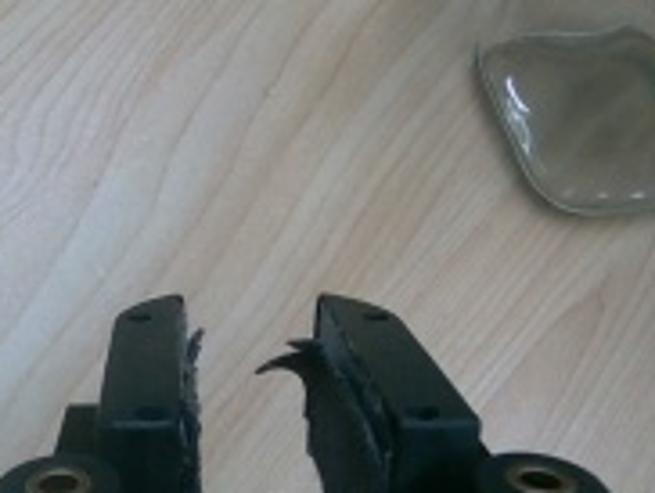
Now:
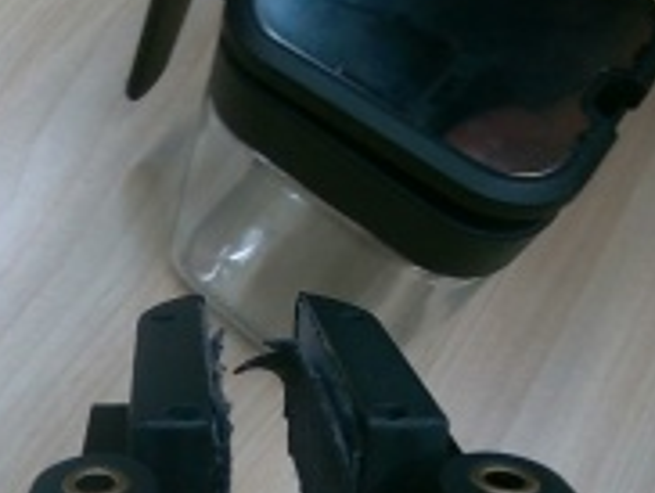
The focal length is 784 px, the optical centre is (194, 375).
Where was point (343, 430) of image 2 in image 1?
on the gripper
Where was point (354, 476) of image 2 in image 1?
on the gripper
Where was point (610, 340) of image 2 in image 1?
out of view
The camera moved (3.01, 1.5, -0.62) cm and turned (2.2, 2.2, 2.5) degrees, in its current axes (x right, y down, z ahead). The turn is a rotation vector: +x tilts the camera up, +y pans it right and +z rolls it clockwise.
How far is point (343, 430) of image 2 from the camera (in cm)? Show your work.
Same point in image 1: it moves with the camera, so can't triangulate
Depth by eye ≈ 8.7 cm
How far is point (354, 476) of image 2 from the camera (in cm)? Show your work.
Same point in image 1: it moves with the camera, so can't triangulate
Depth by eye ≈ 8.2 cm
